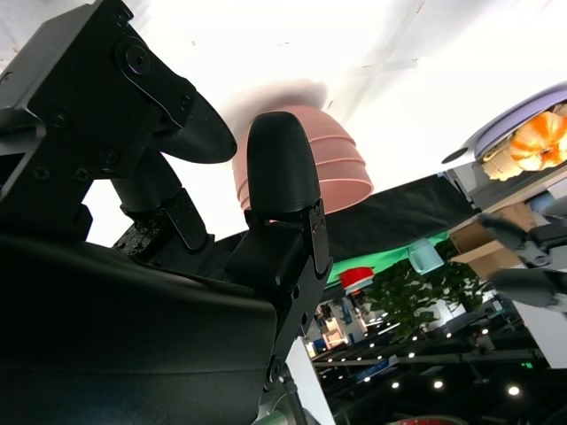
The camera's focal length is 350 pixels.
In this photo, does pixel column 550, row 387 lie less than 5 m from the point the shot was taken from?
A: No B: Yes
B
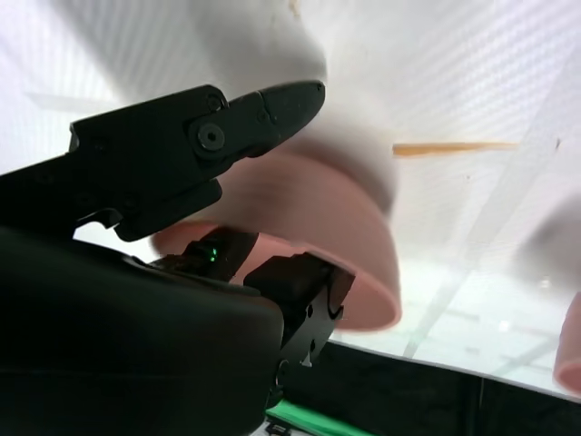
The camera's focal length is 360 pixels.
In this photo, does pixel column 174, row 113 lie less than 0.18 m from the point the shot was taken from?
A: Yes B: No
A
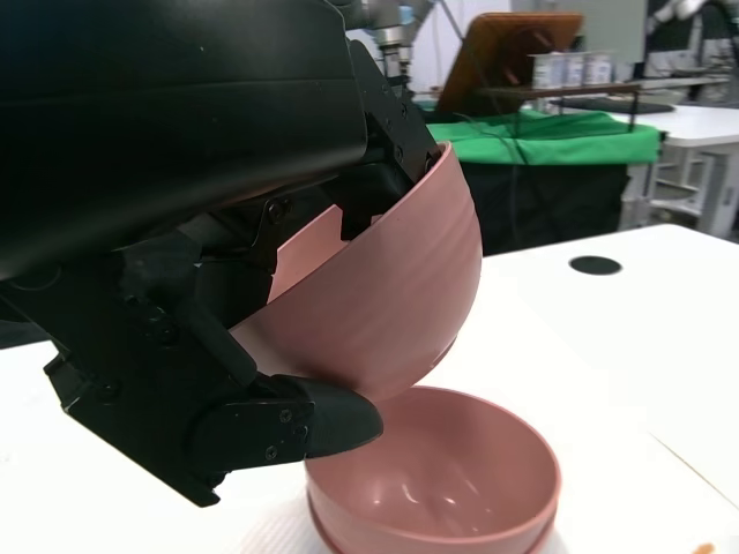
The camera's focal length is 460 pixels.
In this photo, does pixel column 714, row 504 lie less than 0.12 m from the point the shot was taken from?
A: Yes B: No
B
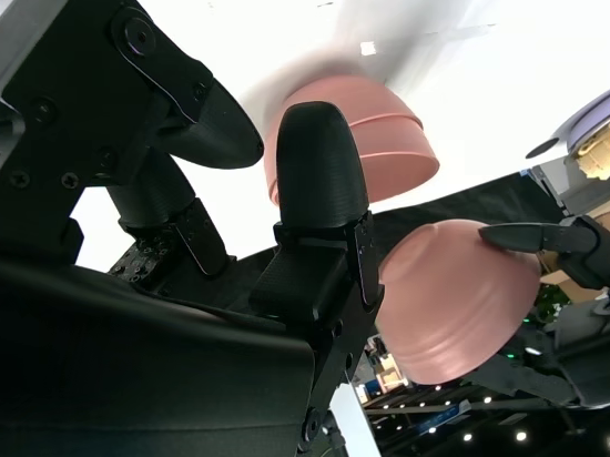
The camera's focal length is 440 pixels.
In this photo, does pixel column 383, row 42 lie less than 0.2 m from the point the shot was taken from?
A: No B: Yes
A
